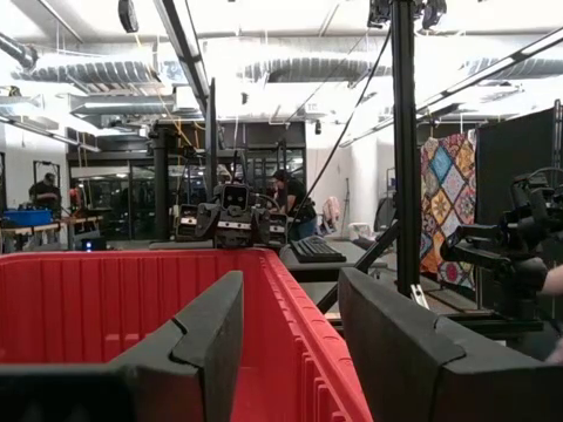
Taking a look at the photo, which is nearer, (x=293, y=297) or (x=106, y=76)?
(x=293, y=297)

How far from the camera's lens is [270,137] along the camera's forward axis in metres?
6.092

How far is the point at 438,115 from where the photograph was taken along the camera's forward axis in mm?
5365

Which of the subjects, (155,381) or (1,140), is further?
(1,140)

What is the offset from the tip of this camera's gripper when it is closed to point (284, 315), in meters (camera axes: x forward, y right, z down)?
(0.192, 0.000, 0.063)

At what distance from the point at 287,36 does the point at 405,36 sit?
394.5cm

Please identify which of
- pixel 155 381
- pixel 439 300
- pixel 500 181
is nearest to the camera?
pixel 155 381

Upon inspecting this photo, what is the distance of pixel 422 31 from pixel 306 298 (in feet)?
14.478

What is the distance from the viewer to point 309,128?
6.127 m

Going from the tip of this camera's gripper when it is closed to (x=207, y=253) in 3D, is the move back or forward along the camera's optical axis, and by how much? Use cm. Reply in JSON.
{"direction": "forward", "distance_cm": 46.1}

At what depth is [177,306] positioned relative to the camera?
21.89 inches

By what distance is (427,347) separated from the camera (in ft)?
0.206

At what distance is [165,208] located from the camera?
1.315 m

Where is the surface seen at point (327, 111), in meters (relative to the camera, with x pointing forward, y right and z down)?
(5.840, 0.686, -1.502)

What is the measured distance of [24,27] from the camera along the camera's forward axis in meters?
3.732

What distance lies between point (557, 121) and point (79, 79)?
4.646 meters

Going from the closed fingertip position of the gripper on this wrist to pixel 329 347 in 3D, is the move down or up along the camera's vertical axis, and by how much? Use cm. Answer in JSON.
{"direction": "down", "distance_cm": 5.7}

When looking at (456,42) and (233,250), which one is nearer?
(233,250)

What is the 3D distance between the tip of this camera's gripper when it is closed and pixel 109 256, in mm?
514

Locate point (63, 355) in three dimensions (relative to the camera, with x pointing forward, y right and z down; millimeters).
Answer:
(533, -323, 215)

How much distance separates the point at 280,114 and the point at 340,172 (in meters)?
1.307

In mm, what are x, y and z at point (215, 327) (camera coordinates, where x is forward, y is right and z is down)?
(69, -12, 22)

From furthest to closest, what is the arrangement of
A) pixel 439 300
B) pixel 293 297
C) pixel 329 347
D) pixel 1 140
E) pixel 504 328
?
pixel 1 140 > pixel 439 300 > pixel 504 328 > pixel 293 297 > pixel 329 347

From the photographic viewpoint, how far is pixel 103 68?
4.157m

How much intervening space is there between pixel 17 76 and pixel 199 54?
2.403 meters

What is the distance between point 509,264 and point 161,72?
14.016 ft

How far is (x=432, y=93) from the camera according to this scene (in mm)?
4861
